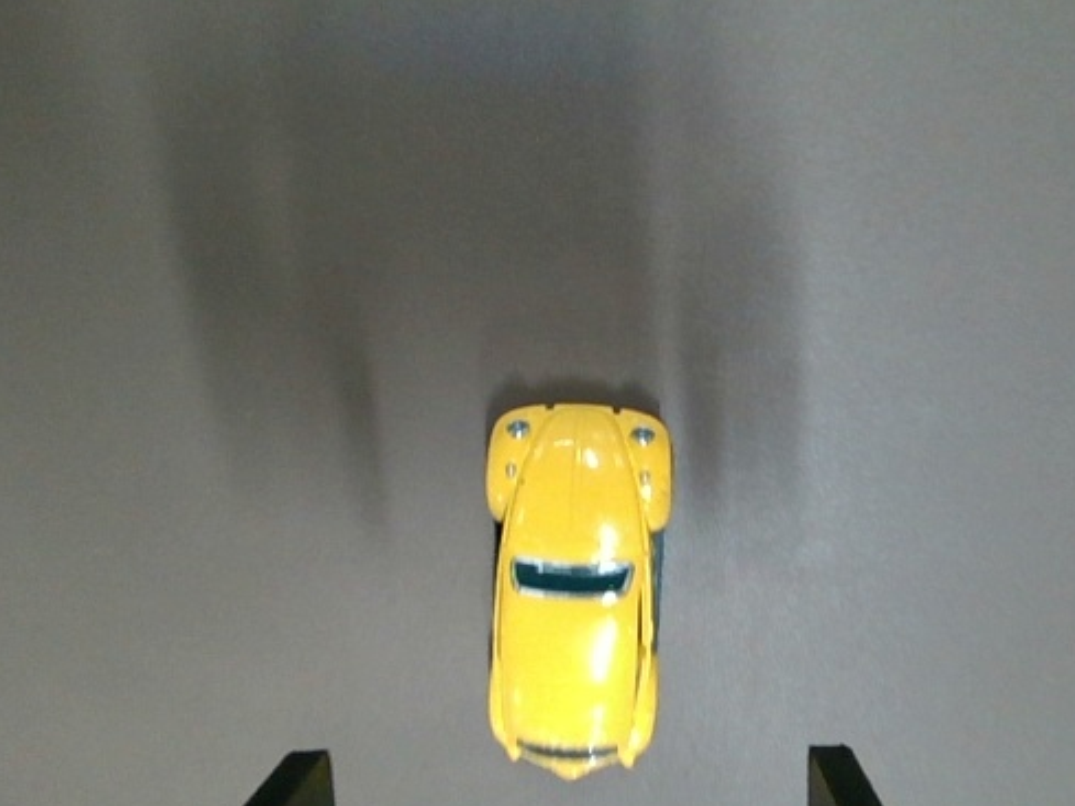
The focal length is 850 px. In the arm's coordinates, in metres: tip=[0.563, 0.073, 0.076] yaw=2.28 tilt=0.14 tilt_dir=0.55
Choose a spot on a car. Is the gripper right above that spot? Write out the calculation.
Car: at (574, 605)
Going straight down, the gripper lands at: (585, 668)
Offset right in the picture ~ -0.002 m
Offset up in the picture ~ 0.016 m
Picture right, in the arm's axes = (cos(yaw), sin(yaw)) = (cos(2.28), sin(2.28)) = (-0.651, 0.759)
Picture up, in the arm's axes = (-sin(yaw), cos(yaw)) = (-0.759, -0.651)
Move = offset right * picture right + offset up * picture up = -0.002 * (-0.651, 0.759) + 0.016 * (-0.759, -0.651) = (-0.011, -0.012) m
New position = tip + move = (0.563, 0.073) + (-0.011, -0.012) = (0.552, 0.061) m
Length of the move = sqrt((-0.011)**2 + (-0.012)**2) = 0.016 m
Lined up (within 0.02 m)? 0.016 < 0.02, so yes
